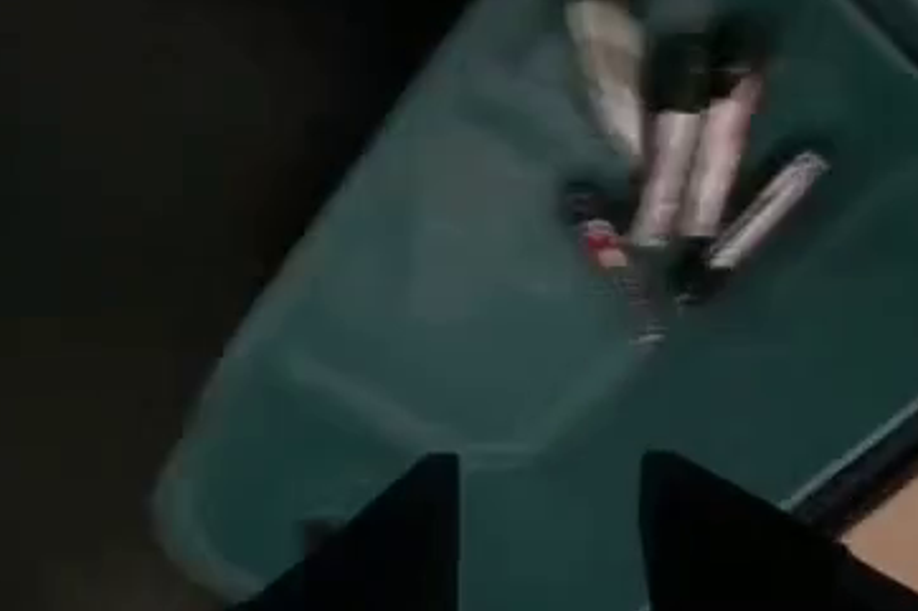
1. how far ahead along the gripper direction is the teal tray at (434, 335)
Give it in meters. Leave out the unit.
0.085
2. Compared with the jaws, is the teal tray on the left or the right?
left
